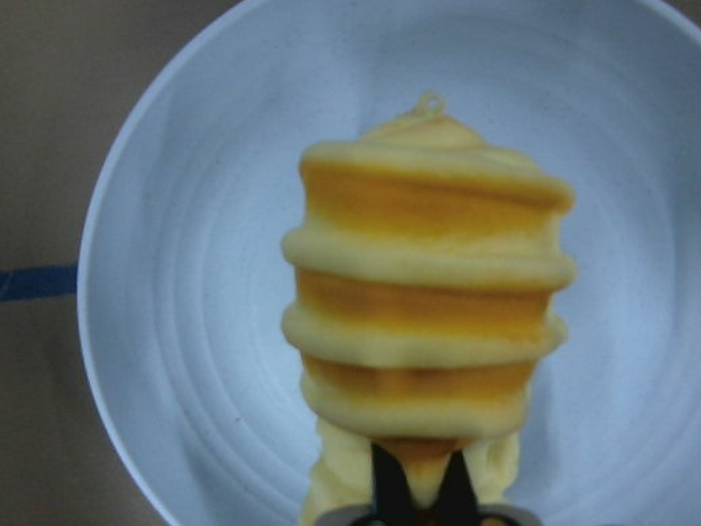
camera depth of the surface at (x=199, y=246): 192 mm
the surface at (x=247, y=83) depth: 170 mm
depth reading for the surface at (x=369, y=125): 182 mm
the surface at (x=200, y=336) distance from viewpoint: 200 mm
